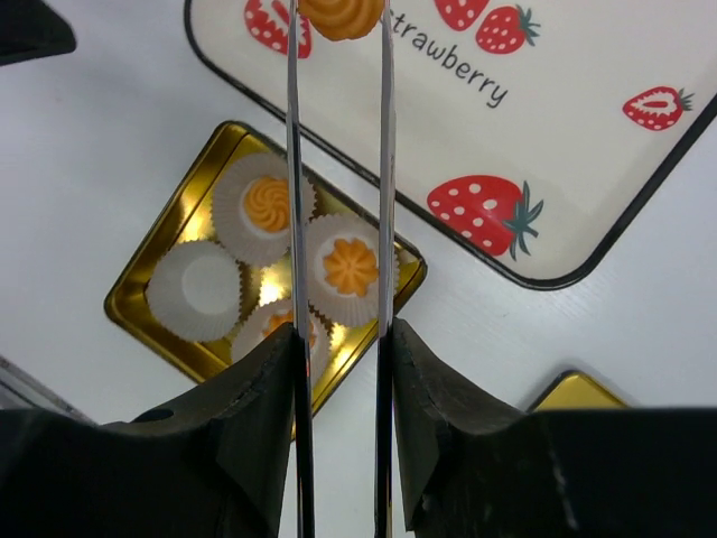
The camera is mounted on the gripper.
What's the camera's distance to point (152, 111) (cm)? Answer in JSON.
Answer: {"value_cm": 34.2}
More than 25cm between the camera and point (369, 135)? Answer in JSON.
Answer: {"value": true}
Estimate the camera's range to point (495, 112). I need it in cm. Answer in JSON.
Answer: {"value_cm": 32.1}
So is point (122, 169) further from the camera than 77cm, would you say? Answer in JSON.
Answer: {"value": false}
What is the Euclidean distance between point (495, 112) and point (369, 135) (cm)? Answer in JSON.
Answer: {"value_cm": 9.4}
From where this photo was taken, how far away is point (454, 183) (cm)? Answer in JSON.
Answer: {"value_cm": 33.0}
